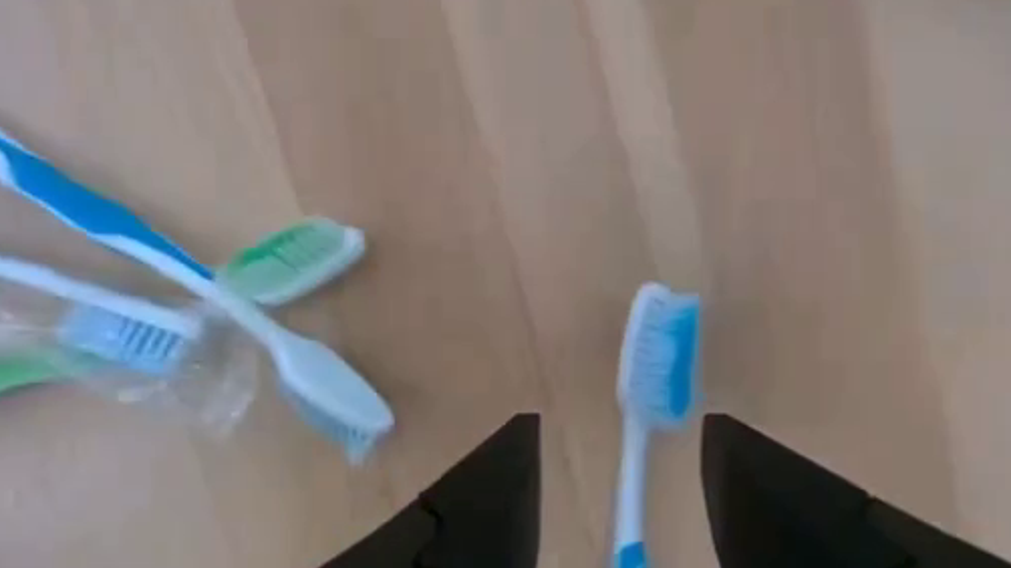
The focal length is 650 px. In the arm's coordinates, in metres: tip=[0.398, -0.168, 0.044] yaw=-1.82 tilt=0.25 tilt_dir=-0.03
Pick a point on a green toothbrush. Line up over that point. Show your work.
Green toothbrush: at (309, 252)
Spot straight below the gripper: (622, 392)
Gap right in the picture ≈ -0.076 m
Gap up in the picture ≈ 0.031 m
Picture right, in the arm's axes = (cos(yaw), sin(yaw)) = (cos(-1.82), sin(-1.82)) = (-0.247, -0.969)
Picture up, in the arm's axes = (-sin(yaw), cos(yaw)) = (0.969, -0.247)
Move = gap right · picture right + gap up · picture up = -0.076 · (-0.247, -0.969) + 0.031 · (0.969, -0.247) = (0.049, 0.066) m
New position = tip + move = (0.398, -0.168) + (0.049, 0.066) = (0.447, -0.102) m
Distance to move = √(0.049² + 0.066²) = 0.082 m
Lined up before the move (within 0.02 m)? 0.082 ≥ 0.02, so no
